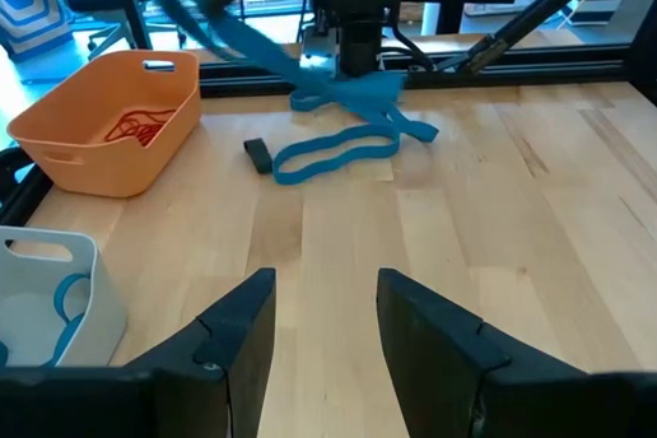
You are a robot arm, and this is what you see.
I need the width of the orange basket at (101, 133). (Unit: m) 0.215 m
